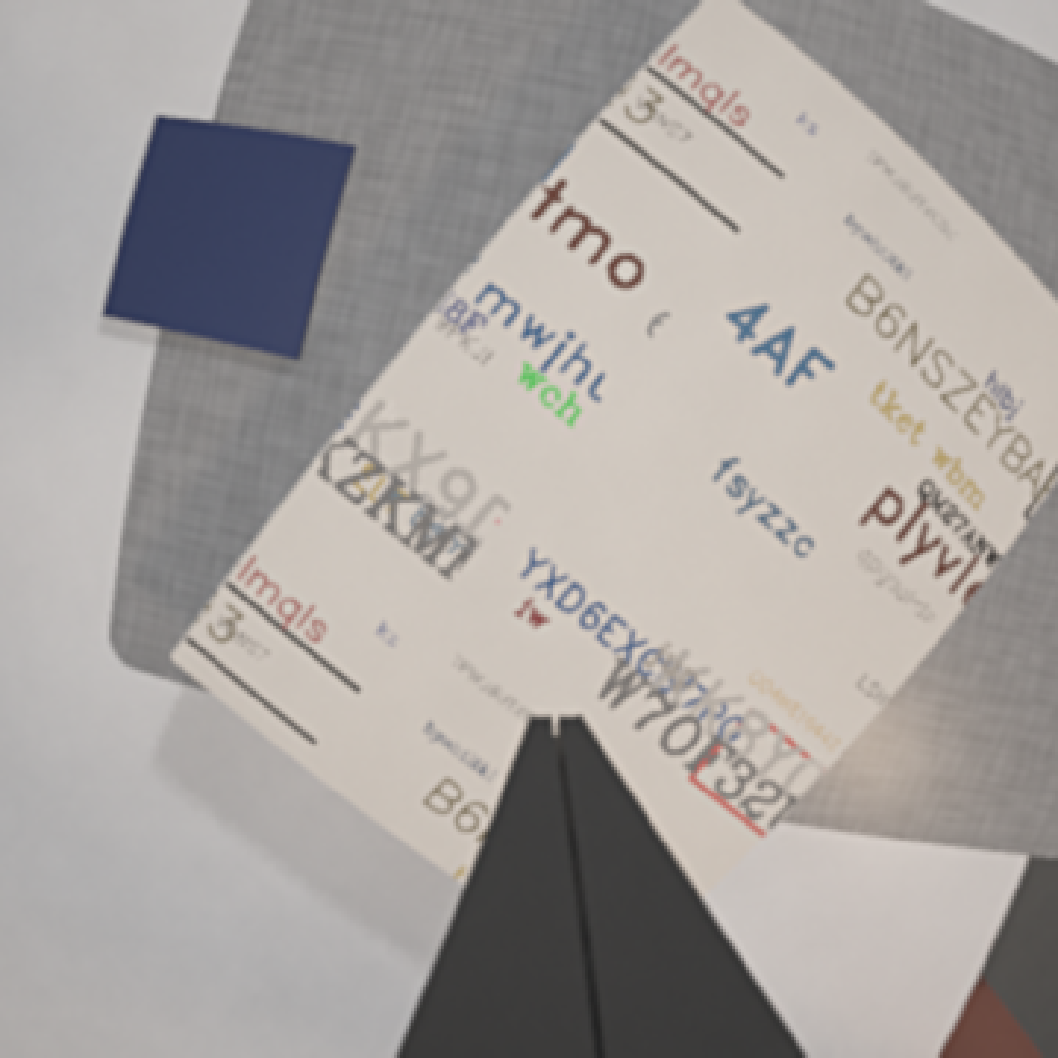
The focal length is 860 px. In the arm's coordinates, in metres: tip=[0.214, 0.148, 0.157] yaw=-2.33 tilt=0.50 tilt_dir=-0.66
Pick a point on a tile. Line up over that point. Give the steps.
Tile: at (227, 233)
Going straight down, the gripper lands at: (533, 562)
Gap right in the picture ≈ -0.092 m
Gap up in the picture ≈ 0.096 m
Picture right, in the arm's axes = (cos(yaw), sin(yaw)) = (cos(-2.33), sin(-2.33)) = (-0.688, -0.725)
Picture up, in the arm's axes = (-sin(yaw), cos(yaw)) = (0.725, -0.688)
Move = gap right · picture right + gap up · picture up = -0.092 · (-0.688, -0.725) + 0.096 · (0.725, -0.688) = (0.133, 0.001) m
New position = tip + move = (0.214, 0.148) + (0.133, 0.001) = (0.347, 0.149) m
Distance to move = √(0.133² + 0.001²) = 0.133 m
Lined up already (within 0.02 m)? 0.133 ≥ 0.02, so no
